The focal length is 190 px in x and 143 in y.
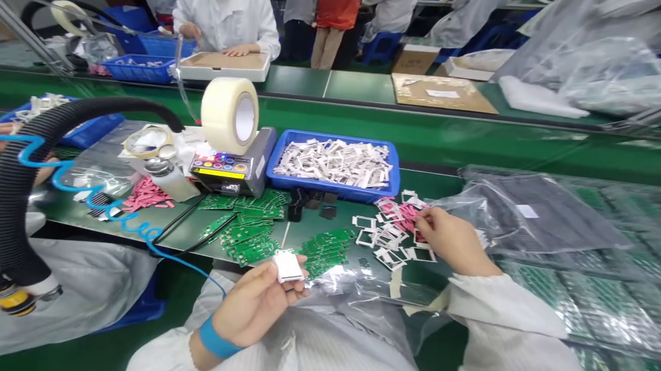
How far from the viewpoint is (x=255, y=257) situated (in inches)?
12.59

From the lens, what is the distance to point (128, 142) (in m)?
0.274

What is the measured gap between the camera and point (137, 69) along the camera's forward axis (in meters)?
0.544

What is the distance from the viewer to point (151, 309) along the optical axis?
678 millimetres

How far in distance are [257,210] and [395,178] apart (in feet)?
0.911

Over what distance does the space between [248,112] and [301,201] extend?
0.230 meters

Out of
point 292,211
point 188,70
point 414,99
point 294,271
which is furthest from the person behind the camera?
point 414,99

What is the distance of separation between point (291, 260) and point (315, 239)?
0.137 metres

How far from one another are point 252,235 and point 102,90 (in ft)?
4.134

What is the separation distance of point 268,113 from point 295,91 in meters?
0.962

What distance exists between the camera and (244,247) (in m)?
0.319

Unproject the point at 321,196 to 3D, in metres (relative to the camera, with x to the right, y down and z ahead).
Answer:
(-0.022, 0.030, 0.410)

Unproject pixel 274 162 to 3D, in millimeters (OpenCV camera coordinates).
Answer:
(-115, -65, 389)

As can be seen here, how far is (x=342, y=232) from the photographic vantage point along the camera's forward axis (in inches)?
15.50

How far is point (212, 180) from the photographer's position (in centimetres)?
30.3

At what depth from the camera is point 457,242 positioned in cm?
34.1

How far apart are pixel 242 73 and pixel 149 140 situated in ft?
1.660

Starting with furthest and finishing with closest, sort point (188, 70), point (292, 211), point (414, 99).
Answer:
point (414, 99) > point (188, 70) > point (292, 211)

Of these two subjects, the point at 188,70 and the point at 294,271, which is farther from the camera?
the point at 188,70

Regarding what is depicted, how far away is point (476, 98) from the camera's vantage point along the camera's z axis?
2.875 feet

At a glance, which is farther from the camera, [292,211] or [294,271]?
[292,211]

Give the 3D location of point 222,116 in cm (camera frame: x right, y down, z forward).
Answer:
(-12.5, -11.0, 20.3)
